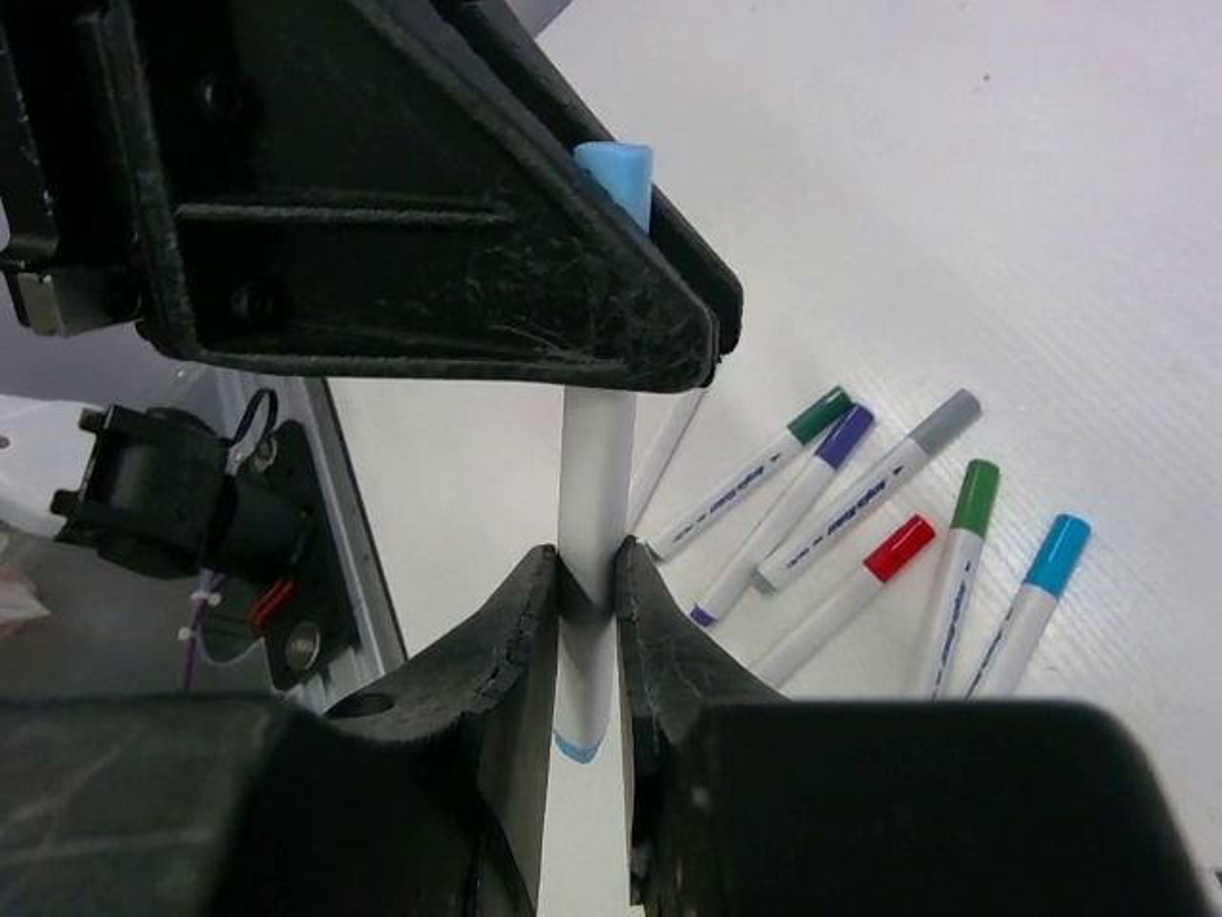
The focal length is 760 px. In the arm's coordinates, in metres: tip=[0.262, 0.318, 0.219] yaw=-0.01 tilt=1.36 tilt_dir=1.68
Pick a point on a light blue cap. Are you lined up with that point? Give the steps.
Light blue cap: at (1062, 549)
Going straight down, the gripper lands at: (844, 693)
Gap right in the picture ≈ 0.089 m
Gap up in the picture ≈ 0.042 m
Picture right, in the arm's axes = (cos(yaw), sin(yaw)) = (cos(-0.01), sin(-0.01)) = (1.000, -0.010)
Picture up, in the arm's axes = (-sin(yaw), cos(yaw)) = (0.010, 1.000)
Move = gap right × picture right + gap up × picture up = 0.089 × (1.000, -0.010) + 0.042 × (0.010, 1.000) = (0.089, 0.041) m
New position = tip + move = (0.262, 0.318) + (0.089, 0.041) = (0.351, 0.359) m
Distance to move = √(0.089² + 0.041²) = 0.098 m
Lined up (within 0.02 m)? 0.098 ≥ 0.02, so no
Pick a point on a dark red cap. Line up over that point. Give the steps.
Dark red cap: at (905, 543)
Going straight down, the gripper lands at: (844, 693)
Gap right in the picture ≈ 0.034 m
Gap up in the picture ≈ 0.054 m
Picture right, in the arm's axes = (cos(yaw), sin(yaw)) = (cos(-0.01), sin(-0.01)) = (1.000, -0.010)
Picture up, in the arm's axes = (-sin(yaw), cos(yaw)) = (0.010, 1.000)
Move = gap right × picture right + gap up × picture up = 0.034 × (1.000, -0.010) + 0.054 × (0.010, 1.000) = (0.035, 0.054) m
New position = tip + move = (0.262, 0.318) + (0.035, 0.054) = (0.297, 0.372) m
Distance to move = √(0.035² + 0.054²) = 0.064 m
Already lined up (within 0.02 m)? 0.064 ≥ 0.02, so no
